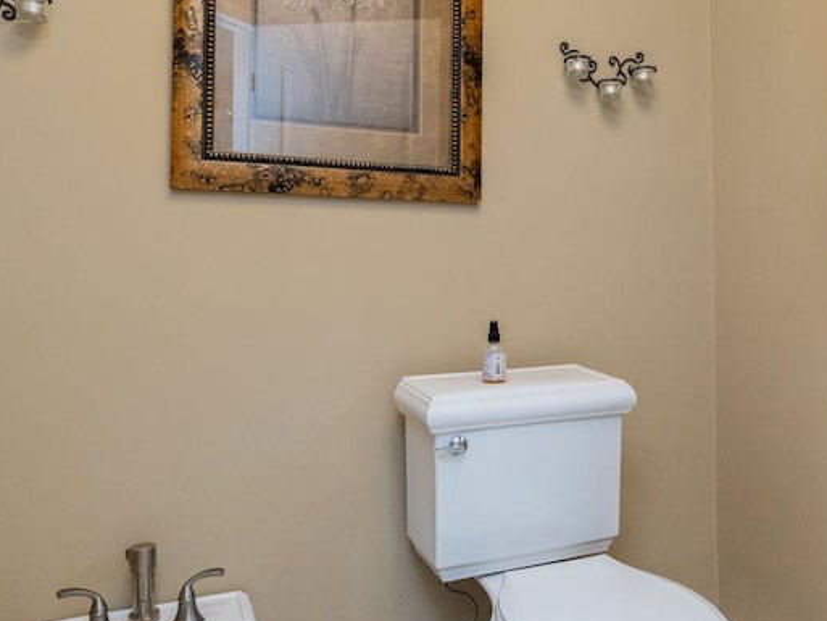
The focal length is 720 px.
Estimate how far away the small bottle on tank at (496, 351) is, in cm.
155.1
